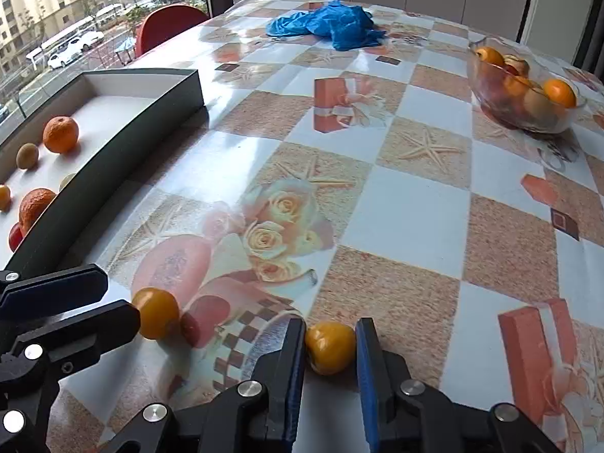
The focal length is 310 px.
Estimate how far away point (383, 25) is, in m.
0.39
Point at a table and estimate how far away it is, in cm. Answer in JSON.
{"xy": [439, 229], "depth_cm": 16.1}
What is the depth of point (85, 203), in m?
0.15
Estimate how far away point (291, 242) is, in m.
0.15
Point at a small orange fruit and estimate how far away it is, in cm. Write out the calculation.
Pixel: (330, 347)
Endpoints: (330, 321), (330, 375)
Size in pixels = 375 - 321 = 54 px
True size ≈ 2.0 cm
Depth = focal length × true size / size in pixels = 310 × 2.0 / 54 = 11.5 cm
